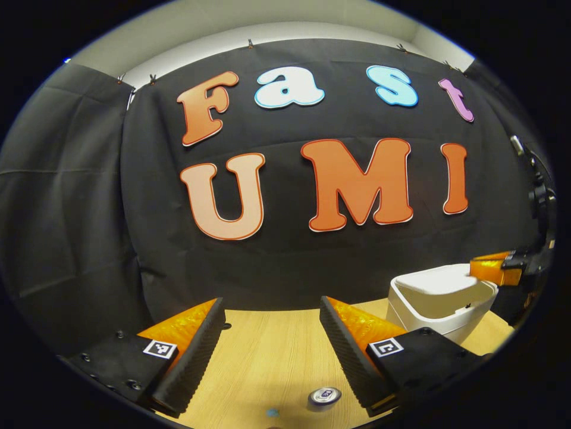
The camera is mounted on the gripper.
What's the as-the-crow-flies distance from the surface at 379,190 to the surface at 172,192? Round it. 27 in.
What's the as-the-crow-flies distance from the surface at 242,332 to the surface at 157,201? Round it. 23 in.
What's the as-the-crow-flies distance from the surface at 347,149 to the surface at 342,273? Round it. 17 in.
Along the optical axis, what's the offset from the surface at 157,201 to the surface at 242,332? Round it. -4 in.
